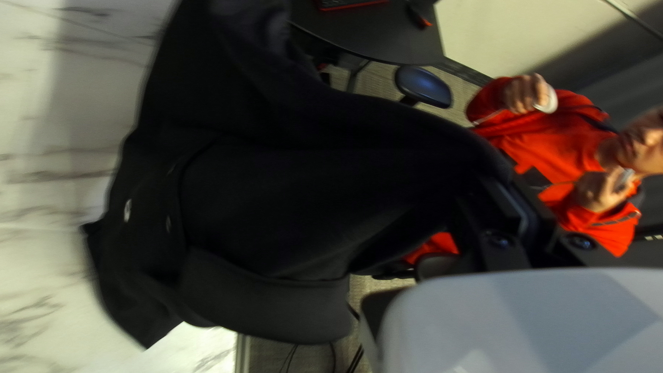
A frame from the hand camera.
* **the point at (59, 23) distance from viewpoint:** 541 mm
* **the point at (517, 310) distance from viewpoint:** 70 mm
* **the point at (548, 301) distance from viewpoint:** 71 mm
